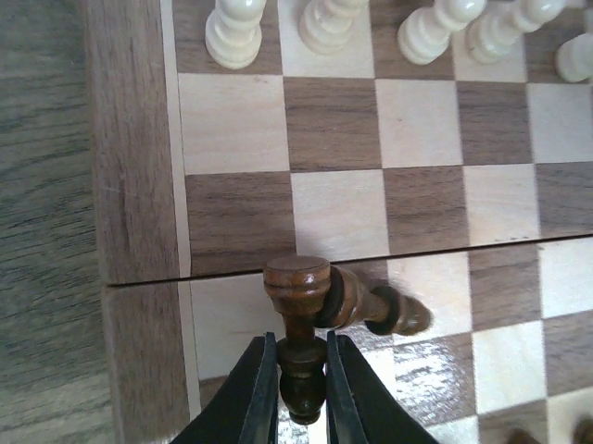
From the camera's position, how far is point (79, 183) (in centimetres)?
11.9

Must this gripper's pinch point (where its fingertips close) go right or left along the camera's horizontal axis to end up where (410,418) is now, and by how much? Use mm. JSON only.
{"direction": "right", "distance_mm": 16}

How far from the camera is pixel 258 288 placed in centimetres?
10.8

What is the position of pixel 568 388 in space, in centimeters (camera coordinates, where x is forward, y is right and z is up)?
(13.6, 10.2, -6.2)

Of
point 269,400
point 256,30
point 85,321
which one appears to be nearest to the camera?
point 269,400

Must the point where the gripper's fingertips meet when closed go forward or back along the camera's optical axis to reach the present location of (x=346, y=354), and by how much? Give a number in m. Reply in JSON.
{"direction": "back", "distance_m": 0.017}

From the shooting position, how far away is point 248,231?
0.11m

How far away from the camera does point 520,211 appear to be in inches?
5.14

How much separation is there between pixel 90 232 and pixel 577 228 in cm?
17.7

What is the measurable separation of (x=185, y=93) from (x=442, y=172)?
86mm

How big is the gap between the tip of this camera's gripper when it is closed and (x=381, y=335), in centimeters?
2.8

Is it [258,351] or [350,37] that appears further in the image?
[350,37]

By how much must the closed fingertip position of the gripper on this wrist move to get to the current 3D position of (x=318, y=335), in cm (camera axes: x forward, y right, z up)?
(0.7, 0.4, 0.4)

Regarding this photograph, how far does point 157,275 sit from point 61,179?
0.05 metres

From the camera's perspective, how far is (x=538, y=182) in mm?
133

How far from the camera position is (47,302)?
0.12 m

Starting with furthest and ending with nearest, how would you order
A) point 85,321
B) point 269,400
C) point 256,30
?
point 85,321, point 256,30, point 269,400

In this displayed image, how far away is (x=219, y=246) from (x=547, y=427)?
0.14m

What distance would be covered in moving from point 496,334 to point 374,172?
7.3 cm

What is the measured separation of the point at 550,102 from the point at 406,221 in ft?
0.25

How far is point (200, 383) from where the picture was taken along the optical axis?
4.08 inches

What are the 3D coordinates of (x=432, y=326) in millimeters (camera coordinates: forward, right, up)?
(122, 44, -34)

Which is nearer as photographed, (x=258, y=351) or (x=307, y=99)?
(x=258, y=351)

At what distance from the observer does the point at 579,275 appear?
13.7 centimetres

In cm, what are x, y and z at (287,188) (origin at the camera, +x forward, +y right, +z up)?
(11.0, -0.4, 1.1)

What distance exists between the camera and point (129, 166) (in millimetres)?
99
